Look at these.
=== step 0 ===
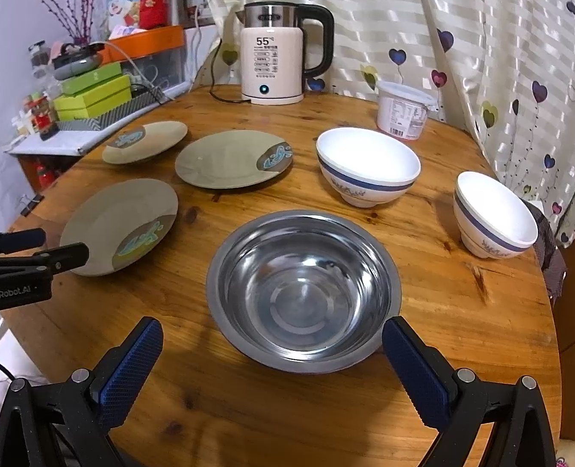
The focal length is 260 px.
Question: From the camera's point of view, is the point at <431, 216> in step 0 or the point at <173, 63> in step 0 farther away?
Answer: The point at <173, 63> in step 0

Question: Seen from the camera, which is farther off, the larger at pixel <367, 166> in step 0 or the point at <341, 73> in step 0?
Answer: The point at <341, 73> in step 0

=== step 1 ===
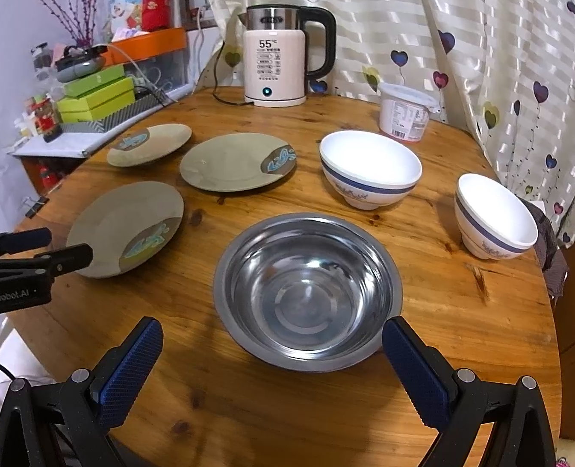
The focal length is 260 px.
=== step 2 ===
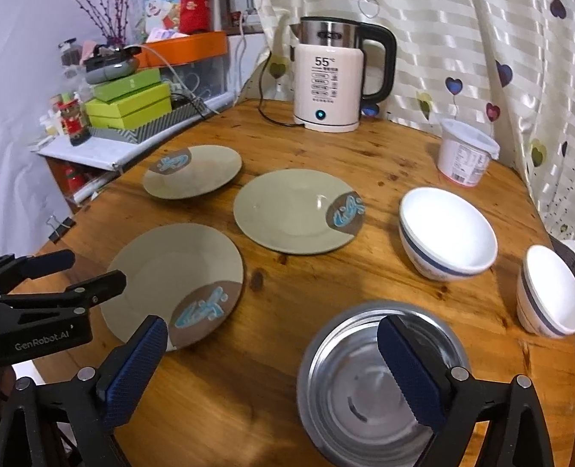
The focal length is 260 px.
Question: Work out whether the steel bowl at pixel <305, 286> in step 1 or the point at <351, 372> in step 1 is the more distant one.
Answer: The steel bowl at pixel <305, 286> in step 1

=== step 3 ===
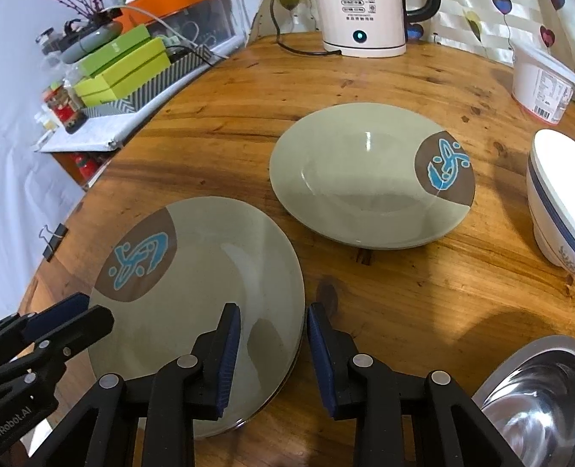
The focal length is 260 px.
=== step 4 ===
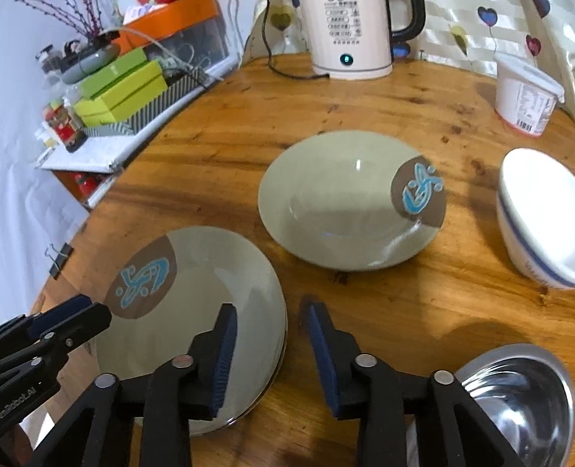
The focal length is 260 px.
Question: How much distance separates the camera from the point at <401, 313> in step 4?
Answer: 152 millimetres

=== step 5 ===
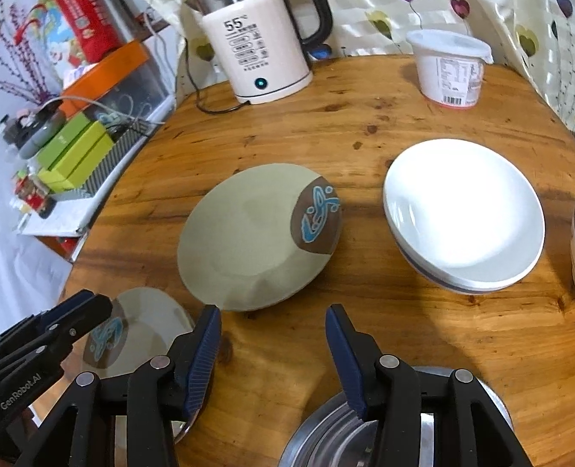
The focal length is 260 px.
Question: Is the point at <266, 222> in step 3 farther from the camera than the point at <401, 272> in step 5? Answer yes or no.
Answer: No

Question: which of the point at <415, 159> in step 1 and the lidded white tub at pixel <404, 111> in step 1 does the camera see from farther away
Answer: The lidded white tub at pixel <404, 111> in step 1

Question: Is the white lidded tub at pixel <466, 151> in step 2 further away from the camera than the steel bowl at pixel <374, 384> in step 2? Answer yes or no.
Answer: Yes

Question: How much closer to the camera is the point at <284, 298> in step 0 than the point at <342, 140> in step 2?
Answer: 279 millimetres

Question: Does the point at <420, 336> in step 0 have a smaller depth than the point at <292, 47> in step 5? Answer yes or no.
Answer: Yes

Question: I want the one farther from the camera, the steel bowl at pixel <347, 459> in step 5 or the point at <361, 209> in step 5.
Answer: The point at <361, 209> in step 5

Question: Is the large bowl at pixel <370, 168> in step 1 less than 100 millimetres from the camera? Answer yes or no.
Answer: No

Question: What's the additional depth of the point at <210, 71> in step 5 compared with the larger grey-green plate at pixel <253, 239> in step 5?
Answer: 336 millimetres

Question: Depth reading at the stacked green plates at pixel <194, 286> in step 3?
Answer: 148 millimetres

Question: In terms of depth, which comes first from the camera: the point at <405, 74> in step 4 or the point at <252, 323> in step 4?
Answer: The point at <252, 323> in step 4

